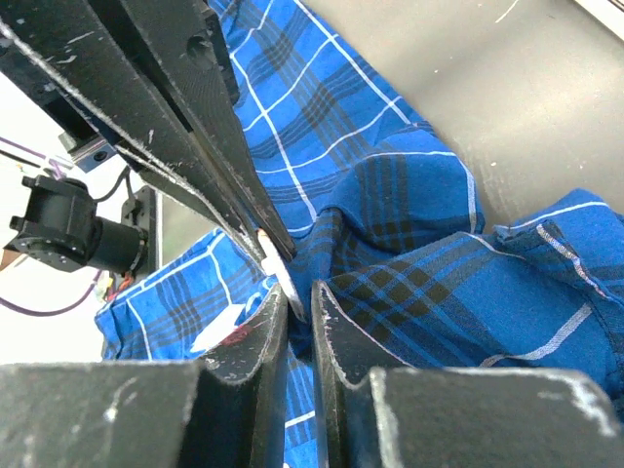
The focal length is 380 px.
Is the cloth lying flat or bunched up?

Bunched up, with folds

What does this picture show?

A robot's dark gripper and another black mechanical arm are working at a piece of blue plaid fabric lying on a pale surface.

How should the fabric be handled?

Grip it gently by a fold and move slowly so it doesn't snag or tear.

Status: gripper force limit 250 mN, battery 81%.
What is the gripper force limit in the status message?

The gripper force limit is 250 mN.

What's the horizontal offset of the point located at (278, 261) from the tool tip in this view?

Left 8 mm

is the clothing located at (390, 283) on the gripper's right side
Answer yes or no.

Yes

